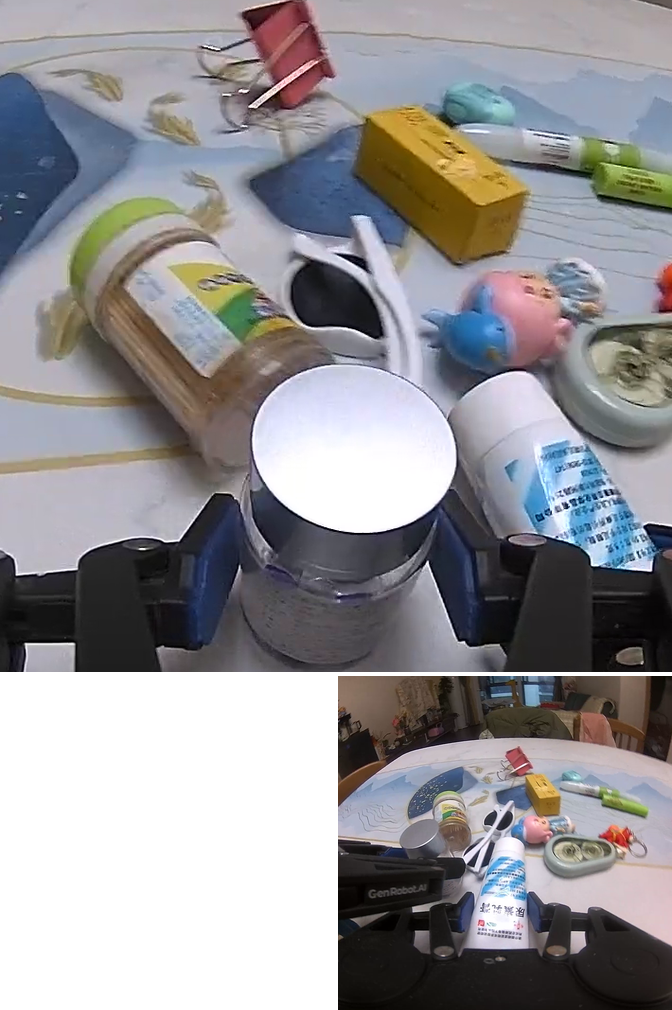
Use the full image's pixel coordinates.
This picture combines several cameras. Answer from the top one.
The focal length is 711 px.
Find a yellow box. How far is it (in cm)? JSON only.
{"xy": [440, 181], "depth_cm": 27.2}
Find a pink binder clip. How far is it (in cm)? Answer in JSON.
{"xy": [289, 51], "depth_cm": 32.3}
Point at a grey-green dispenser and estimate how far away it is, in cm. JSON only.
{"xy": [643, 382], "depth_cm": 23.8}
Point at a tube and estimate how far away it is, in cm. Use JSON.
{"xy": [540, 456], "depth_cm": 16.7}
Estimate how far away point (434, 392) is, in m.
0.233
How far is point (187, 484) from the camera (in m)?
0.198
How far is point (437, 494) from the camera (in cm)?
11.6
